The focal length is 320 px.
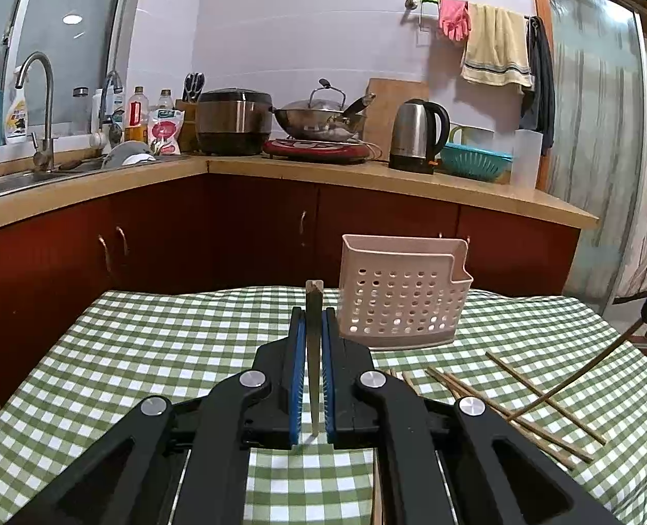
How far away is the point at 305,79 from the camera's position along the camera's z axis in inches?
48.53

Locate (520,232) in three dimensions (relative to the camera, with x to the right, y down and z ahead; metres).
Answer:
(0.505, -0.068, 0.696)

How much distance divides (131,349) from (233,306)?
0.604 feet

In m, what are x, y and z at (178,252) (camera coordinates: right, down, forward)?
(-0.411, -0.022, 0.833)

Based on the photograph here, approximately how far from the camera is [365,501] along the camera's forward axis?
0.21 metres

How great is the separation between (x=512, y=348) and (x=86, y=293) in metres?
0.80

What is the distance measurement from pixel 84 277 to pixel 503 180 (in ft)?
4.43

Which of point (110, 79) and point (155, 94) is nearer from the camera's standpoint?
point (110, 79)

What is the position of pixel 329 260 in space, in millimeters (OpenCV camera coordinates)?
(16, -5, 876)

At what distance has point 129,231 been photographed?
2.086 feet

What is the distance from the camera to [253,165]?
833 mm

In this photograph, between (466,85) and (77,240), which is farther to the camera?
(466,85)

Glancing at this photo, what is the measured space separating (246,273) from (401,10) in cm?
124.6

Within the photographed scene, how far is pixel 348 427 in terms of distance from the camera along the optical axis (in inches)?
2.57

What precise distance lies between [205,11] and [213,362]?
5.768 ft

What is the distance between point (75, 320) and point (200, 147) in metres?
0.72

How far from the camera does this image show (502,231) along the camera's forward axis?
710 millimetres

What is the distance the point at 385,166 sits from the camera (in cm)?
101.1

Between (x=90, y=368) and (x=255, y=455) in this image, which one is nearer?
(x=255, y=455)

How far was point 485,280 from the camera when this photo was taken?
0.77 metres

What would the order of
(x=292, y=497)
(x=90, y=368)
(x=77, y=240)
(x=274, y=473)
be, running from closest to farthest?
1. (x=292, y=497)
2. (x=274, y=473)
3. (x=90, y=368)
4. (x=77, y=240)

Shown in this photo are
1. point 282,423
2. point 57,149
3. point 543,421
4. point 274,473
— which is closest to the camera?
point 282,423

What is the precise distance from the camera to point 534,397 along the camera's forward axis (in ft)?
1.06
